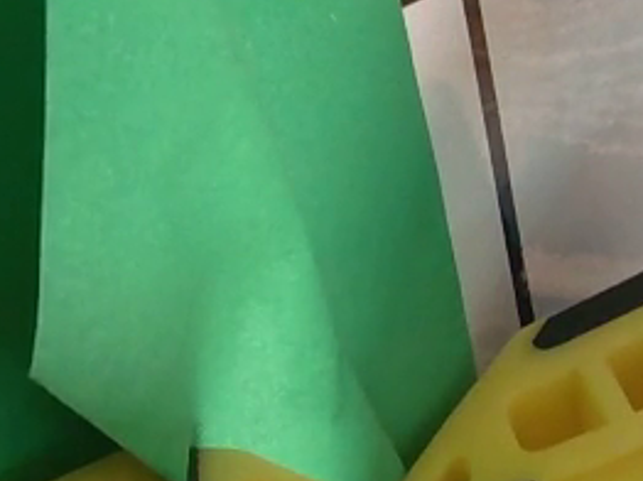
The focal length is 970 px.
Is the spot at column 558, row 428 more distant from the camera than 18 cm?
nope
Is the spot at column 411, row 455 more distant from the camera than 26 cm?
nope
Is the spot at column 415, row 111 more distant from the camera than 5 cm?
yep
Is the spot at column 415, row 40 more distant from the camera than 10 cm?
yep
